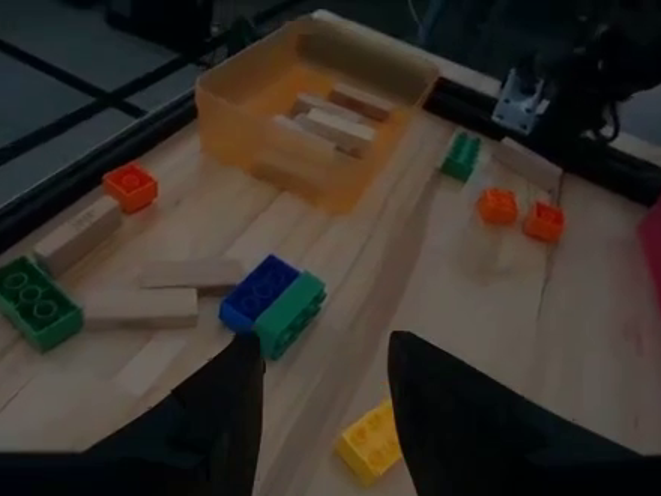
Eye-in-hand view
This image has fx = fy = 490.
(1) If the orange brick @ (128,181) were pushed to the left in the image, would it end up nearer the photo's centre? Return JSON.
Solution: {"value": "no"}
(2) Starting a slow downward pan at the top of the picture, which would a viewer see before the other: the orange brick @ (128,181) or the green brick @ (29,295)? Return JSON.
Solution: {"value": "the orange brick"}
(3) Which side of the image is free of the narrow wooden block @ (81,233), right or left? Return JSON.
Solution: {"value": "right"}
